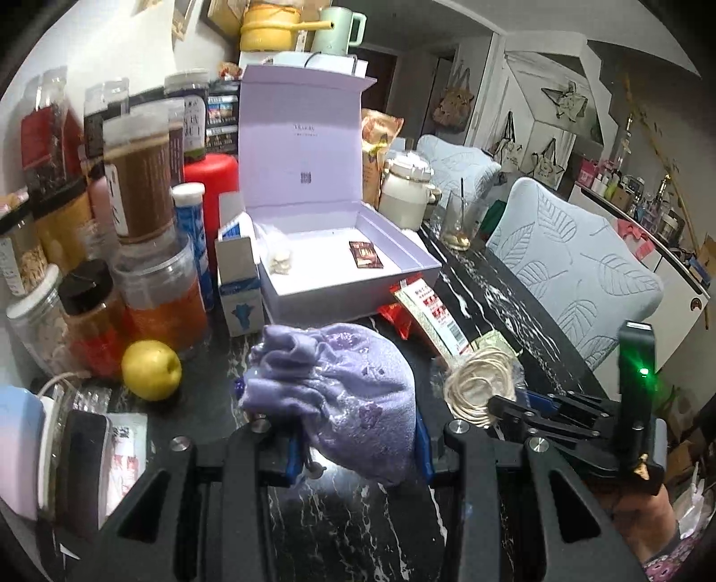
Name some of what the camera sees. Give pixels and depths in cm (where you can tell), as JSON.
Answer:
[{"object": "yellow apple", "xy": [151, 370], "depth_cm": 17.2}, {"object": "open lilac box", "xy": [340, 273]}]

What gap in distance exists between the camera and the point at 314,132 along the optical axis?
15.50 inches

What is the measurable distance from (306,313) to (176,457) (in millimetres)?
226

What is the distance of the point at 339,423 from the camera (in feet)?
0.248

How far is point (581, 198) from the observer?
1.231 m

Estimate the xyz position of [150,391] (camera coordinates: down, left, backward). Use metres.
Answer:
(0.074, 0.171, -0.171)

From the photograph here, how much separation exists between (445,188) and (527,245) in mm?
385

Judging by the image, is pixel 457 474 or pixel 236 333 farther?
pixel 236 333

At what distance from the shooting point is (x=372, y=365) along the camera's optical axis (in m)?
0.089

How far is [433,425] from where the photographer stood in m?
0.081

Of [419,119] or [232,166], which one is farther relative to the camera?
[419,119]

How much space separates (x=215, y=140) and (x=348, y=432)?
42.2 cm

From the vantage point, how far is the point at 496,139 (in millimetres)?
1678

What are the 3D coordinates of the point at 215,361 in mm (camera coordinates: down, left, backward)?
(58, 140, -245)

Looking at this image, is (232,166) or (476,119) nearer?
(232,166)

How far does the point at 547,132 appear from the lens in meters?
1.667

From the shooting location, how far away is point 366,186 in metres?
0.494

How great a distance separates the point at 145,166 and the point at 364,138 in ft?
1.445
